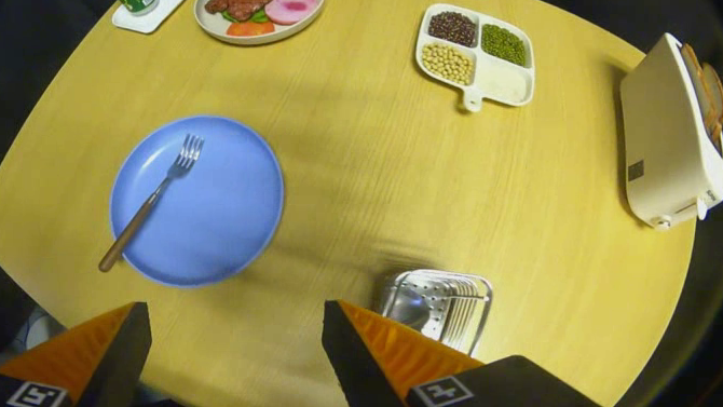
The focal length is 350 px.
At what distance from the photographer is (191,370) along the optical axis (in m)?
0.295

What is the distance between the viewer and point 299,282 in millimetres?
329

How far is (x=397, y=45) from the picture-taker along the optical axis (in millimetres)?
414

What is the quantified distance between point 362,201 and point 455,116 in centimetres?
15.5

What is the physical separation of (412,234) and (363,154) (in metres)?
0.107

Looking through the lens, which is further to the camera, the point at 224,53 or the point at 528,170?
the point at 224,53

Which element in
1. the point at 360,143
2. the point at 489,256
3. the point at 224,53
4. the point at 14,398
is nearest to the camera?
the point at 14,398

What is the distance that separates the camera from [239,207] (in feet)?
1.131

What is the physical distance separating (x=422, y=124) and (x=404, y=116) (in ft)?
0.077

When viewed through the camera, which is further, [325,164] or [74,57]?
[74,57]

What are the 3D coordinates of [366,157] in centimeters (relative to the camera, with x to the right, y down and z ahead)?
(0.6, -5.4, 36.8)

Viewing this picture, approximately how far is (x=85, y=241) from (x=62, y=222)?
0.187 feet

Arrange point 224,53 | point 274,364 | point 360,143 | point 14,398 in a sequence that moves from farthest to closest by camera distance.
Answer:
1. point 224,53
2. point 360,143
3. point 274,364
4. point 14,398

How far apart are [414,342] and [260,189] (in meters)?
0.273

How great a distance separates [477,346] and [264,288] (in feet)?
0.728

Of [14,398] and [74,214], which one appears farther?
[74,214]

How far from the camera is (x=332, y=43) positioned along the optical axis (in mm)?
415

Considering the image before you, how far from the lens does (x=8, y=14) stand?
1.290ft

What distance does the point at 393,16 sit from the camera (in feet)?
1.411

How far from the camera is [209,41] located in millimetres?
421

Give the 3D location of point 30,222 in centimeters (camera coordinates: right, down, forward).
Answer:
(-44.9, 4.5, 33.3)

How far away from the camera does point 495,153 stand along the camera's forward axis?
36.8cm

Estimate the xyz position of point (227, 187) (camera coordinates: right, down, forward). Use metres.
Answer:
(-0.140, -0.019, 0.351)
